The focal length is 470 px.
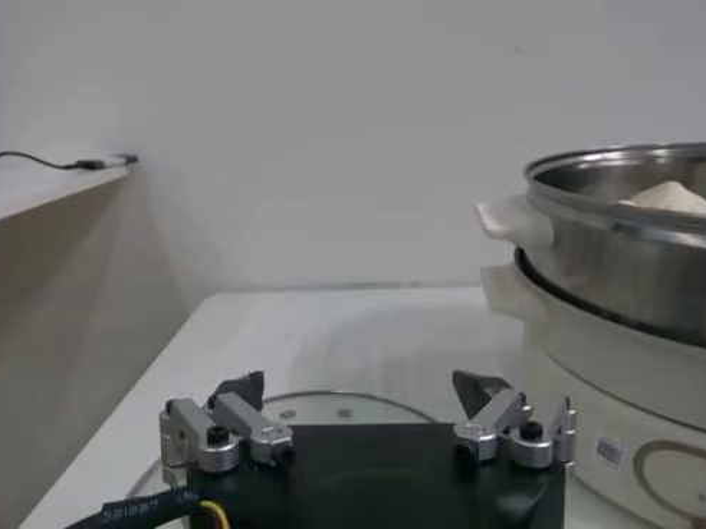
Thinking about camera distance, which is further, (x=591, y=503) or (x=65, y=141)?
(x=65, y=141)

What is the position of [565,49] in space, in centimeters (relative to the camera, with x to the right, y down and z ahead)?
(26.6, -26.9, 60.1)

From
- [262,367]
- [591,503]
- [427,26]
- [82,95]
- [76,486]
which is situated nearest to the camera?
[591,503]

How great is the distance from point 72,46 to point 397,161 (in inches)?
18.76

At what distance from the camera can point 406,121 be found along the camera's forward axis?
0.641 meters

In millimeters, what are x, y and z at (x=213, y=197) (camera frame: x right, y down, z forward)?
(-207, -99, 692)

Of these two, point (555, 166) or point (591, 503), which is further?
point (555, 166)

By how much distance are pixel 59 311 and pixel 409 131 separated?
634 mm

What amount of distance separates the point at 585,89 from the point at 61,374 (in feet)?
3.069

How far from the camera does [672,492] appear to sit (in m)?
0.291

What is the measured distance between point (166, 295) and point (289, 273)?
0.207 metres

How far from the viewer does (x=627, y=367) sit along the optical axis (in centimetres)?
29.3

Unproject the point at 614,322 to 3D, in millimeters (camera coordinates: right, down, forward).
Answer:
(156, 35, 287)

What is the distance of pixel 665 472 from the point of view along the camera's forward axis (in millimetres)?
291

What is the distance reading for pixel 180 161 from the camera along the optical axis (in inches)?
26.66

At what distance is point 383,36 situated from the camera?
23.96 inches

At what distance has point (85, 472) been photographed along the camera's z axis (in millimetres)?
396

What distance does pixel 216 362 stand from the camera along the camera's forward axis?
0.546m

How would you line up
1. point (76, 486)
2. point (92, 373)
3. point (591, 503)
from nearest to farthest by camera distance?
point (591, 503) → point (76, 486) → point (92, 373)

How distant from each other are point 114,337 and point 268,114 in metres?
0.453

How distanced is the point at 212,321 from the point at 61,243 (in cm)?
30.2

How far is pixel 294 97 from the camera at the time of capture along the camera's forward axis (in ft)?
2.099

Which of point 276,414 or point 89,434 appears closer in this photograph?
point 276,414
